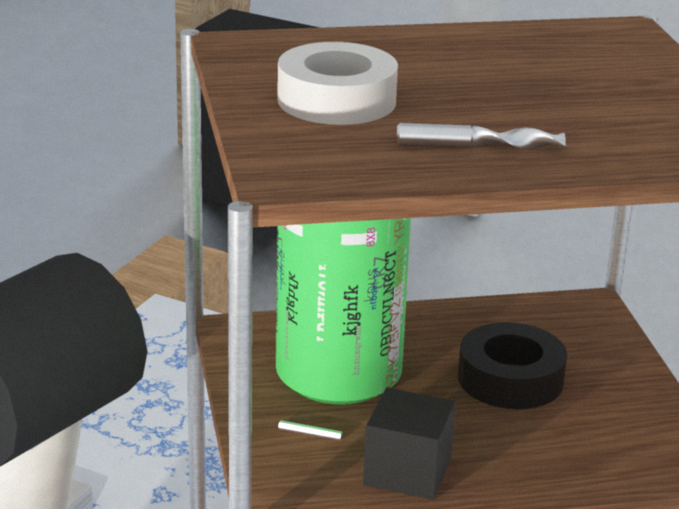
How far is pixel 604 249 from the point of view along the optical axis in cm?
315.4

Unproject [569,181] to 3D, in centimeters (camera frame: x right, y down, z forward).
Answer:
(9.9, -3.1, 66.4)

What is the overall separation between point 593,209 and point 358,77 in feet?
8.725

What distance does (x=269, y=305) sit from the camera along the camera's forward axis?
2916 millimetres

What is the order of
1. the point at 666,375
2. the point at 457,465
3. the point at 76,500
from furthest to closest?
the point at 76,500
the point at 666,375
the point at 457,465

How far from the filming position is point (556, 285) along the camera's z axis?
9.897ft

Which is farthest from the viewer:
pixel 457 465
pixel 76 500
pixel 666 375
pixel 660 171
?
pixel 76 500

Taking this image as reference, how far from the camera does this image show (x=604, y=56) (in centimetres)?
79.6

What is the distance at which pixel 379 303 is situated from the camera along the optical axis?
785mm

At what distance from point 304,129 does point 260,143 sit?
25 mm

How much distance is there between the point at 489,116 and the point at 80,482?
2.243 ft

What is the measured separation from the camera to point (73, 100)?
12.310ft

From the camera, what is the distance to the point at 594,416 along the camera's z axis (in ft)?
2.664

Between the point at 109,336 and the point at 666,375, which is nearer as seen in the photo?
the point at 109,336

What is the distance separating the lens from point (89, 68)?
12.912 feet

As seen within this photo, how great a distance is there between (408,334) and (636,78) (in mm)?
203

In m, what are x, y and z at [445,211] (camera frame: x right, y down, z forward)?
(0.045, -0.018, 0.652)

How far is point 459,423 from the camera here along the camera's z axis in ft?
2.635

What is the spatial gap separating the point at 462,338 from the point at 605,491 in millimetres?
127

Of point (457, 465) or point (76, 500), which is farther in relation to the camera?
point (76, 500)

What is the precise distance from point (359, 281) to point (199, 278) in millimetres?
135

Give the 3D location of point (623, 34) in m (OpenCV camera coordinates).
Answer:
(0.151, -0.117, 0.826)
